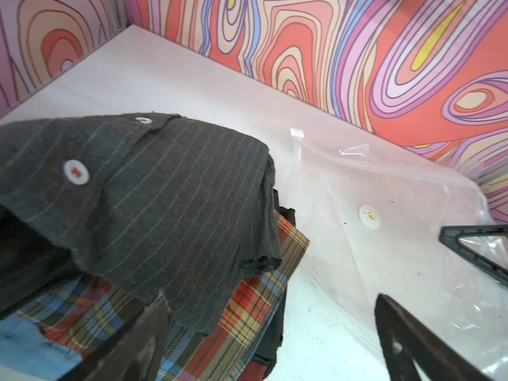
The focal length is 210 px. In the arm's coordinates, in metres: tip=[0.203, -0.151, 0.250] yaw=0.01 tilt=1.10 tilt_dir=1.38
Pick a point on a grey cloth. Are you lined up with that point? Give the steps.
Grey cloth: at (169, 224)
Where the gripper would land if lowered vertically: (220, 324)
Gap right in the image ≈ -0.056 m
Gap up in the image ≈ 0.050 m
Image right, in the arm's axes = (cos(yaw), sin(yaw)) = (cos(0.01), sin(0.01)) = (1.000, 0.010)
Image up, in the arm's axes = (-sin(yaw), cos(yaw)) = (-0.010, 1.000)
Move = gap right · image right + gap up · image up = -0.056 · (1.000, 0.010) + 0.050 · (-0.010, 1.000) = (-0.057, 0.049) m
Goal = tip + move = (0.203, -0.151) + (-0.057, 0.049) = (0.146, -0.102) m
Length of the move = √((-0.057)² + 0.049²) = 0.075 m
Lined up (within 0.02 m)? 0.075 ≥ 0.02, so no
